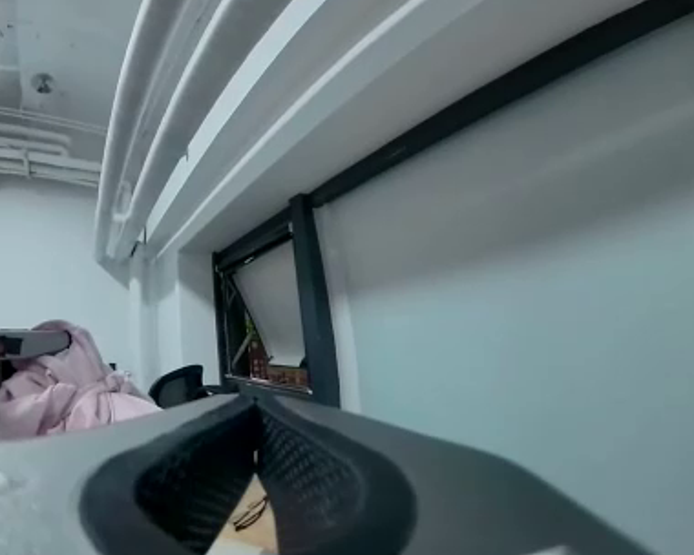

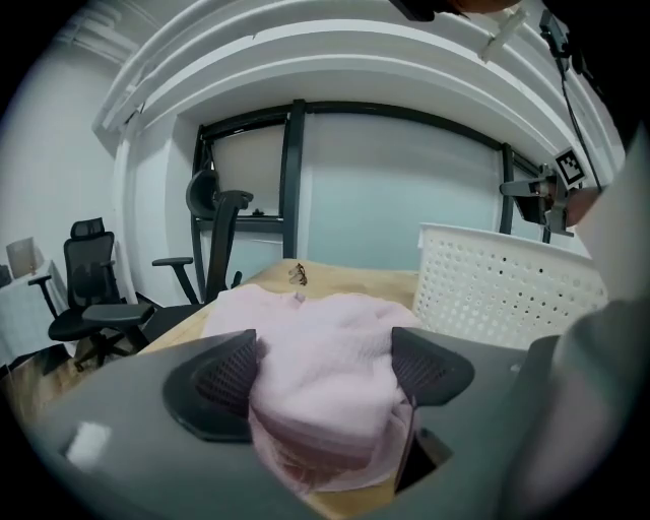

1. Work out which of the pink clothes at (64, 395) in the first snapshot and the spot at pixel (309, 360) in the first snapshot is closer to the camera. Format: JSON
{"result": "pink clothes at (64, 395) in the first snapshot"}
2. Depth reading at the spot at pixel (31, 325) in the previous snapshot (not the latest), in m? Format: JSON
{"result_m": 1.366}
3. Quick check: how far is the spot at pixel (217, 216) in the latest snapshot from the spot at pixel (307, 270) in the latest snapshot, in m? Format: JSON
{"result_m": 0.389}
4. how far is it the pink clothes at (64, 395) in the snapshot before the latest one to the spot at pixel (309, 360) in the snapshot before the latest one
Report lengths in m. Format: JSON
{"result_m": 1.003}
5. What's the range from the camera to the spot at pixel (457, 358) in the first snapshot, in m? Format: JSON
{"result_m": 0.901}
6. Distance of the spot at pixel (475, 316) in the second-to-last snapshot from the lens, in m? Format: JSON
{"result_m": 0.871}
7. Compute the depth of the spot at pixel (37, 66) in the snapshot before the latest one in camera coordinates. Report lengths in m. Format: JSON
{"result_m": 0.877}
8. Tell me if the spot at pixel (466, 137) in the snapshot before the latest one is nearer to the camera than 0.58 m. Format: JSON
{"result": false}
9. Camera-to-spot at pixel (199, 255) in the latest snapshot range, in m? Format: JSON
{"result_m": 1.255}
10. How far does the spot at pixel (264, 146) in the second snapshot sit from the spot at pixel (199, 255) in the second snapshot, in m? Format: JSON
{"result_m": 1.153}
